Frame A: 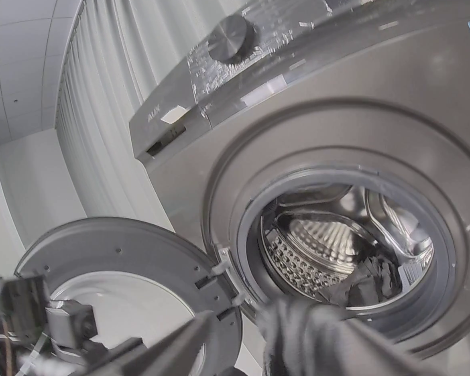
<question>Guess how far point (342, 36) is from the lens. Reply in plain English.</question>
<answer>Relative to the camera, point (342, 36) sits at a depth of 15.7 cm.</answer>
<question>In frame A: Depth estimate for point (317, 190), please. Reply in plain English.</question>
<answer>The camera's distance to point (317, 190) comes out to 52.3 cm.</answer>
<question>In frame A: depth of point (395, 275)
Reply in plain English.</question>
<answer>The z-distance from the camera to point (395, 275) is 39.7 cm.</answer>
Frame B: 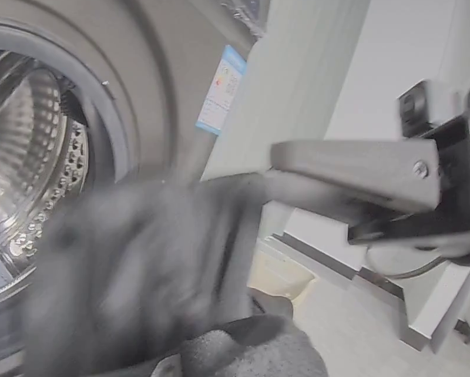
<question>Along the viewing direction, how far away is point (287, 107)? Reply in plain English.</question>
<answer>The estimated depth of point (287, 107) from the camera is 176.5 cm.</answer>
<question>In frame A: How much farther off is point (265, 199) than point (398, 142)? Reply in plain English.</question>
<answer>The extra depth of point (265, 199) over point (398, 142) is 11.2 cm.</answer>
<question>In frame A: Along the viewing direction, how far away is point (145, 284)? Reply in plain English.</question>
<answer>The camera is separated from point (145, 284) by 31.2 cm.</answer>
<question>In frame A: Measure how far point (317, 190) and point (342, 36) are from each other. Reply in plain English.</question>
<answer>The distance separating point (317, 190) and point (342, 36) is roughly 41.4 cm.</answer>
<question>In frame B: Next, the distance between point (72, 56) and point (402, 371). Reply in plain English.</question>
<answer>Measured point to point, point (72, 56) and point (402, 371) are 168.9 cm apart.</answer>
